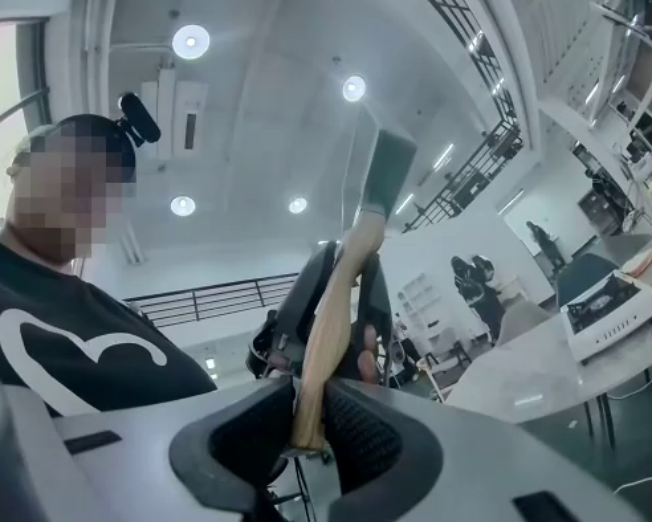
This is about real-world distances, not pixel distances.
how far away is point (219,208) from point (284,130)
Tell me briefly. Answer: I'd say 2.20 m.
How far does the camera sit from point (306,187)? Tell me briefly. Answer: About 4.97 m.
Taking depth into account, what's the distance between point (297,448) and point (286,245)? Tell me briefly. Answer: approx 5.68 m
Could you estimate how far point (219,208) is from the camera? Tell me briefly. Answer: Roughly 4.11 m from the viewpoint.
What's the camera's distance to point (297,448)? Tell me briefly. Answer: Approximately 0.08 m.
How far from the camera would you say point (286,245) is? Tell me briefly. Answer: Its depth is about 5.63 m.
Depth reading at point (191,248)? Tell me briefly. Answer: I'd say 4.23 m.
